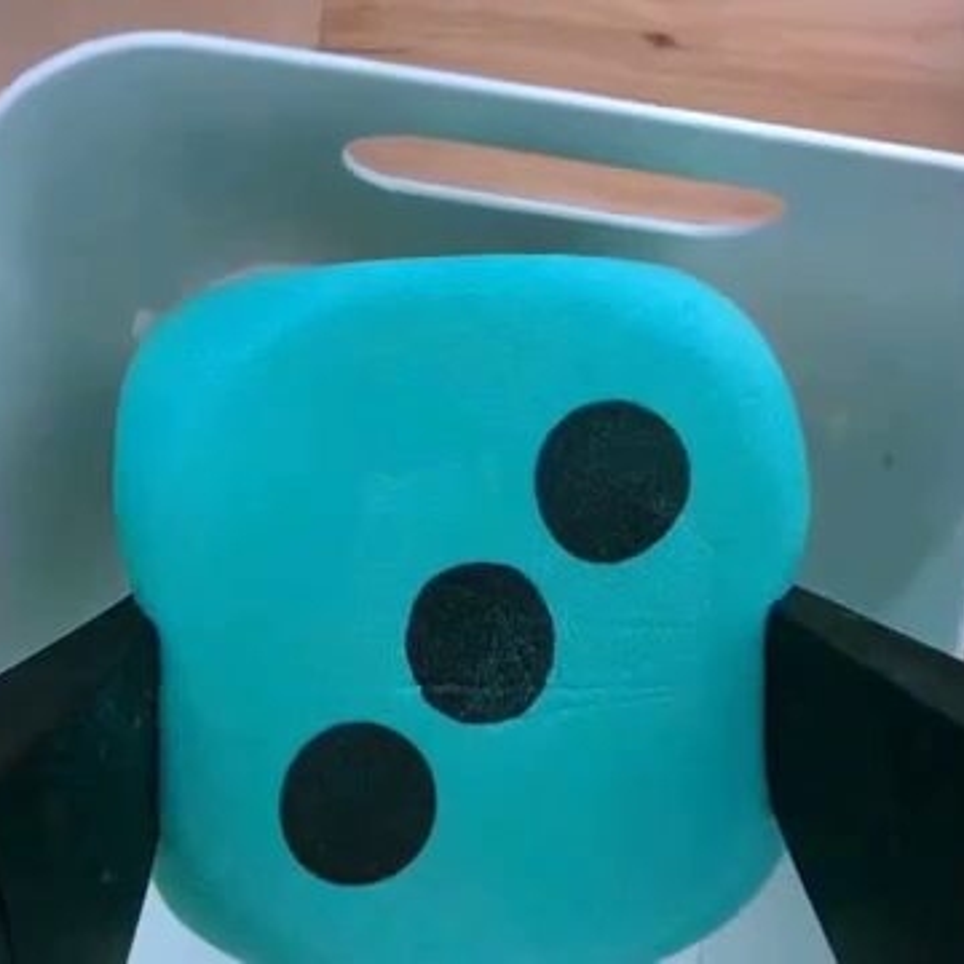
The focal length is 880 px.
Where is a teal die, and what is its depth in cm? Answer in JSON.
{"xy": [461, 710], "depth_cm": 9.1}
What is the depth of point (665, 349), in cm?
9.2
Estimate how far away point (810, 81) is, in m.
0.179
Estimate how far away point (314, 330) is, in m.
0.089
